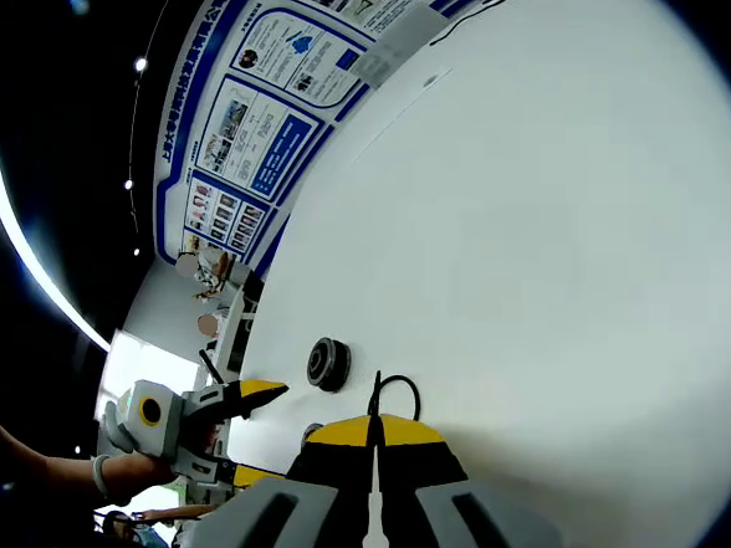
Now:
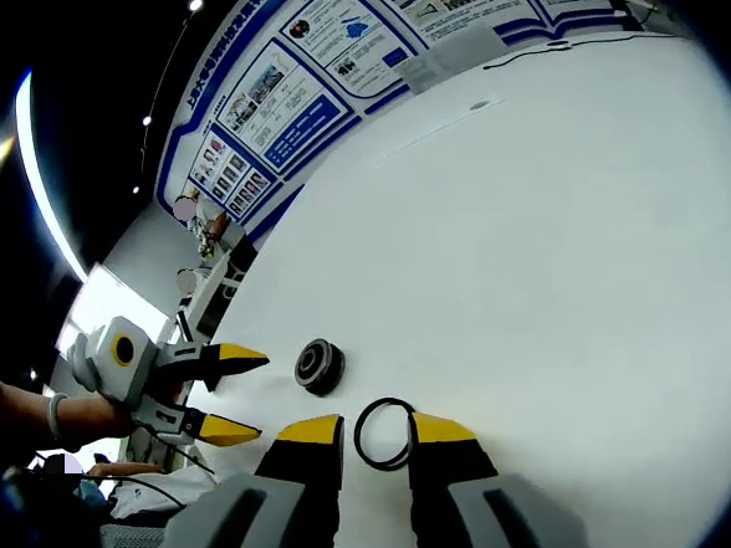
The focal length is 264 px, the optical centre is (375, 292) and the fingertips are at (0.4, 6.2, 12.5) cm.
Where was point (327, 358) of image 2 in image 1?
[332, 353]
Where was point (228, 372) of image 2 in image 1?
[254, 406]
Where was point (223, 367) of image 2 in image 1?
[247, 402]
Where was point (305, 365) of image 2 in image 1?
[313, 366]
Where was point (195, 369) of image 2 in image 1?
[222, 411]
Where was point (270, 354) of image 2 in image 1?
[288, 381]
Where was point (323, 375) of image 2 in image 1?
[331, 370]
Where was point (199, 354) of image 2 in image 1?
[222, 396]
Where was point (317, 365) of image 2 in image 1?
[324, 362]
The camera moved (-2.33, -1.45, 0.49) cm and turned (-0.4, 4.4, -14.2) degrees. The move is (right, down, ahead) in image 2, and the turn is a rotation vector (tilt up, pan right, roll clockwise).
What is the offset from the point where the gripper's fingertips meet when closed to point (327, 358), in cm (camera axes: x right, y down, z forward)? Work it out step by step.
In image 1: (332, 353)
Lens distortion: small
Without the rotation = (332, 353) rotated by (0.4, -4.4, 14.2) degrees = (297, 337)
Shift in x = 297 - 327 = -30 px
Pixels from centre = 297 - 375 = -78 px
Depth = (focal length · move right - pixels from centre · move ahead) / shift = (264 · (-2.33) - (-78) · 0.49) / (-30) = (-615.12 - (-38.22)) / (-30) = -576.9 / (-30) = 19.2 cm
Right of the camera ≈ -3.6 cm
Down from the camera ≈ 5.0 cm
From the fingertips = (right, down, depth) - fingertips = (-3.6, 5.0, 19.2) - (0.4, 6.2, 12.5) = (-4.0, -1.2, 6.7) cm
Between the fingers? no
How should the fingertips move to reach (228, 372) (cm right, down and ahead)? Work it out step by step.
In image 1: (254, 406)
Lens distortion: significant, but it mostly cancels in the depth
Without the rotation = (254, 406) rotated by (0.4, -4.4, 14.2) degrees = (204, 372)
Shift in x = 204 - 228 = -24 px
Pixels from centre = 204 - 375 = -171 px
Depth = (focal length · move right - pixels from centre · move ahead) / shift = (264 · (-2.33) - (-171) · 0.49) / (-24) = (-615.12 - (-83.79)) / (-24) = -531.33 / (-24) = 22.1 cm
Right of the camera ≈ -14.4 cm
Down from the camera ≈ 7.8 cm
From the fingertips = (right, down, depth) - fingertips = (-14.4, 7.8, 22.1) - (0.4, 6.2, 12.5) = (-14.8, 1.6, 9.6) cm
Between the fingers? no
